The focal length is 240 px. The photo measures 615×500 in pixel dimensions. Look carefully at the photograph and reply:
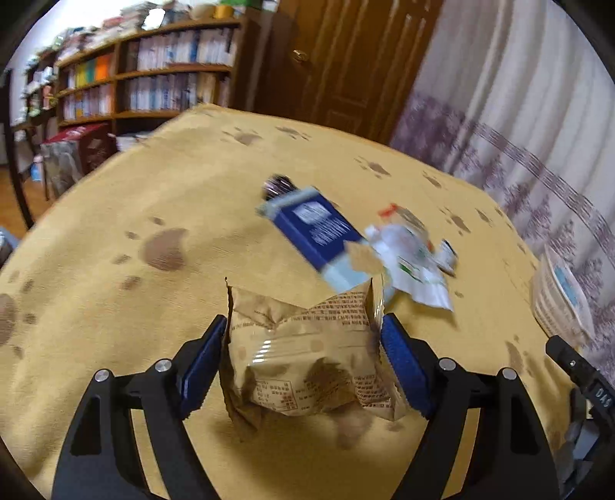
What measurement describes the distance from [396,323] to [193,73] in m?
1.364

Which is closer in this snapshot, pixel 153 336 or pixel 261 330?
pixel 261 330

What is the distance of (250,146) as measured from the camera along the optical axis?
300mm

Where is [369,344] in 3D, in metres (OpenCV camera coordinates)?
(0.027, 0.039, 0.093)

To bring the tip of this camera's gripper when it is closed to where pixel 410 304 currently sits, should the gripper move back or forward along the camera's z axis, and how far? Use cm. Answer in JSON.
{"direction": "forward", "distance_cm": 5.7}

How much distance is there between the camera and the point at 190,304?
0.444 ft

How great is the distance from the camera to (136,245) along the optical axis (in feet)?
0.476

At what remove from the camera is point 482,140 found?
1.825 ft

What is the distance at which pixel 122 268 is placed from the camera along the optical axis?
0.129 metres

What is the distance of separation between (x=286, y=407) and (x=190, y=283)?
4.10 inches

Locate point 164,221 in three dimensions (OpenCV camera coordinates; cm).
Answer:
(-11.7, -2.6, 17.0)

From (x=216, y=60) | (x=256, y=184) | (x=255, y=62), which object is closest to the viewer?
(x=256, y=184)

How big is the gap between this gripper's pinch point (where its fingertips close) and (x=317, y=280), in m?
0.053

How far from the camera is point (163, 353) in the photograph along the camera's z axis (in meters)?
0.109

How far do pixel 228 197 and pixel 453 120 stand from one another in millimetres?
1010

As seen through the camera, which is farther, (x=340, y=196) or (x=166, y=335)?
(x=340, y=196)

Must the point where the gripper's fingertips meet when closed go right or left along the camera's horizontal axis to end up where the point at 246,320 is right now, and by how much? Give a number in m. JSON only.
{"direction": "left", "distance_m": 0.025}

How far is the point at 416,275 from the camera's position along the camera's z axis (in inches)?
6.64

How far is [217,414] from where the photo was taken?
3.90 inches

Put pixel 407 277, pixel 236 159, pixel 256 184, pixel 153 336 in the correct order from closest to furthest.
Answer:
pixel 153 336
pixel 407 277
pixel 256 184
pixel 236 159

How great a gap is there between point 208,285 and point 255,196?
11.3 cm

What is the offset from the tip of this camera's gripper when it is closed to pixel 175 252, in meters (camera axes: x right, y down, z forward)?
(-0.095, -0.036, 0.024)

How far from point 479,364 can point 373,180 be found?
0.283 m

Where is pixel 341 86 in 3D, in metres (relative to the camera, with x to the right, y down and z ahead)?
(0.194, -0.901, 1.033)

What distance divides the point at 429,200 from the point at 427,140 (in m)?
0.719

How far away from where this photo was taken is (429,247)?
230mm

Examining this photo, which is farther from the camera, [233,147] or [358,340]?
[233,147]
